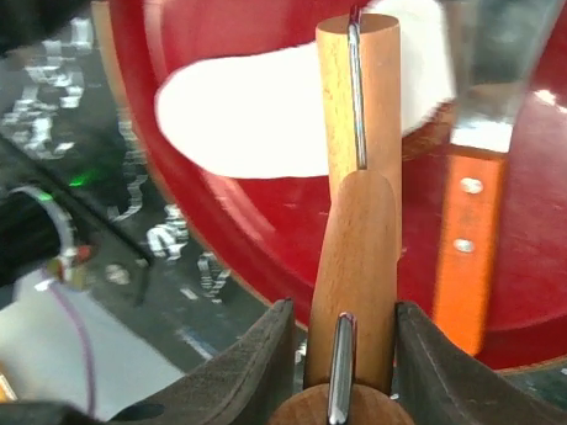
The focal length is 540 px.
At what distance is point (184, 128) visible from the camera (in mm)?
317

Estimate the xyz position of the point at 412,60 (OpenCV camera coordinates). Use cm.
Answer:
(5.7, -6.6, 23.2)

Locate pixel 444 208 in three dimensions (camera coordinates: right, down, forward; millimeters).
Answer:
(75, -2, 242)

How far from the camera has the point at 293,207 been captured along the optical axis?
318 mm

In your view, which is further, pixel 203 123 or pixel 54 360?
pixel 54 360

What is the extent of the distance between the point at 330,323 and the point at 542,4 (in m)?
0.151

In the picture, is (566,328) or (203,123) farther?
(203,123)

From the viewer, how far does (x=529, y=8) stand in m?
0.196

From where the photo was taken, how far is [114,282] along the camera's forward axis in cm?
48.5

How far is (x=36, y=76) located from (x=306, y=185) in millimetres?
227

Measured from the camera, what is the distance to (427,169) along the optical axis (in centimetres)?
25.4

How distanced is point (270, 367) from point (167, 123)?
0.246 m

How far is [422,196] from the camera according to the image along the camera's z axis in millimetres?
262

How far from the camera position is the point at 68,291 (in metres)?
0.545

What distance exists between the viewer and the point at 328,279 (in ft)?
0.469

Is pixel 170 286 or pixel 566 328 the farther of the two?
pixel 170 286

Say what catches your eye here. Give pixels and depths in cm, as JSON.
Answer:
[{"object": "rolling pin", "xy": [358, 101], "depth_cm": 19.3}, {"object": "dough", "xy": [250, 112], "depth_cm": 29.2}]

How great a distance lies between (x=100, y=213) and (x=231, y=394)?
39.1cm
